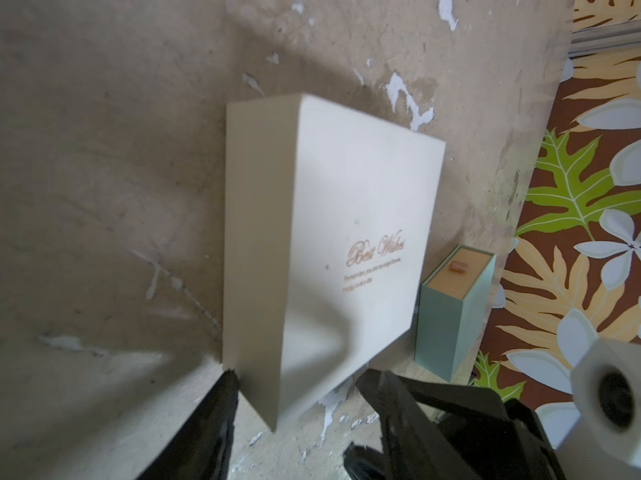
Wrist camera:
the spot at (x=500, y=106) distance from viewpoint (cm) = 30
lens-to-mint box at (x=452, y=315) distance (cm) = 24
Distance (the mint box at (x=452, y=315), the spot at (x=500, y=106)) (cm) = 22
